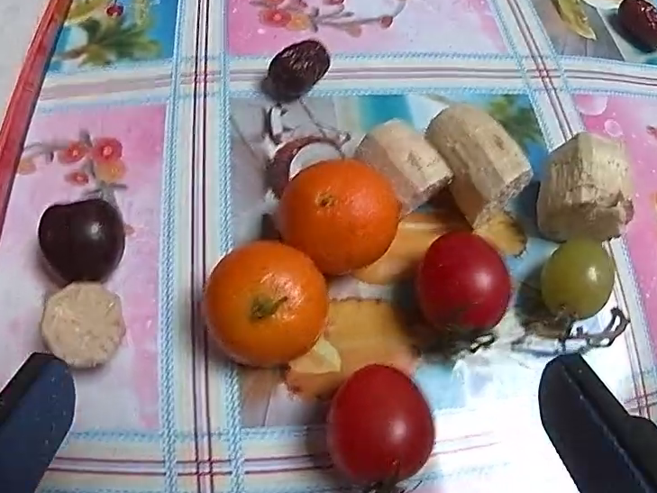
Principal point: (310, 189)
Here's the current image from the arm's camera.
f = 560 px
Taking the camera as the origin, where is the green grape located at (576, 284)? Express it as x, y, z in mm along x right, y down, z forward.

(83, 27, 157)

